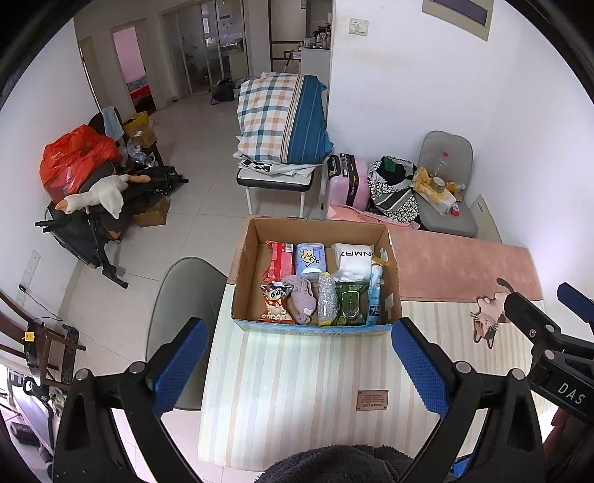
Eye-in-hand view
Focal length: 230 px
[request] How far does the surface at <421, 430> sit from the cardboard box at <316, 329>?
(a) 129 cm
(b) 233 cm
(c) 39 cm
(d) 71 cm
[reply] c
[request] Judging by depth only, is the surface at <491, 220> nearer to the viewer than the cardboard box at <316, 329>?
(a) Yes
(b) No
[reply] b
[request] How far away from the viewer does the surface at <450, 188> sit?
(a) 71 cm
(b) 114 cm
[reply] b
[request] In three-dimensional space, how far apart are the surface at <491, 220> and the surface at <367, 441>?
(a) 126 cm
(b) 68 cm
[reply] a
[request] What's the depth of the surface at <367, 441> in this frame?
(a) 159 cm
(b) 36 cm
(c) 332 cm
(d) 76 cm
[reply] b
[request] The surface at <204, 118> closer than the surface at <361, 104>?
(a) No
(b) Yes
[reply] a
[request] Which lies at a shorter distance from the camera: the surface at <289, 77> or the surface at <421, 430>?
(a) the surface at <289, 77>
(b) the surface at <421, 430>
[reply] b
